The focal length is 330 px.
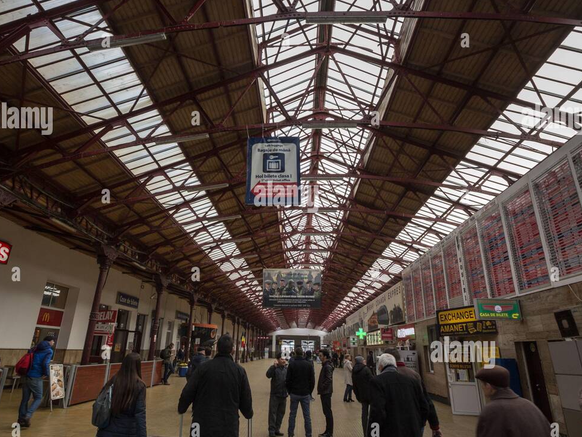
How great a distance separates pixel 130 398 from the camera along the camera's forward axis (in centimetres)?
342

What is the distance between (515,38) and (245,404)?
35.7 feet

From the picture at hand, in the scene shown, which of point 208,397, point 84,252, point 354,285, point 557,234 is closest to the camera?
point 208,397

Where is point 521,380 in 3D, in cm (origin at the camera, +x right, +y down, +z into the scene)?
(706, 497, 1021)

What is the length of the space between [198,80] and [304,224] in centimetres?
1854

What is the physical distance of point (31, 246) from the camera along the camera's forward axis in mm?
14943

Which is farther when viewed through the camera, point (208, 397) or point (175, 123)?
point (175, 123)

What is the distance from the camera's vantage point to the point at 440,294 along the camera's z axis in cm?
1613

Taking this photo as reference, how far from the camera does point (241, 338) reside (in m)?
49.8

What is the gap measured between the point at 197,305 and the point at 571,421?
110 ft

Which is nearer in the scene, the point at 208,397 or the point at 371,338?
the point at 208,397

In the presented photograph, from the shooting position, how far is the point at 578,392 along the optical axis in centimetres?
648

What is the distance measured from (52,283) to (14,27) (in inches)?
538

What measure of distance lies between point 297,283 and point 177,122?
11220 millimetres

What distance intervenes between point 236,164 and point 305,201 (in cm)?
776

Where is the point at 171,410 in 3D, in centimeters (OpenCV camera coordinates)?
(-401, 644, 1098)

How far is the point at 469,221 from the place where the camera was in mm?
13538

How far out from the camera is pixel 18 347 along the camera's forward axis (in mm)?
14177

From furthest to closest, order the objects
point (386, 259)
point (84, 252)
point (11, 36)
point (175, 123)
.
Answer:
point (386, 259) → point (84, 252) → point (175, 123) → point (11, 36)

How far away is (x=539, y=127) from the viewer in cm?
1092

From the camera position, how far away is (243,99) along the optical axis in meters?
12.0

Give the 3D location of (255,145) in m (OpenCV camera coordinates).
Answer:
(-0.99, -2.02, 9.25)
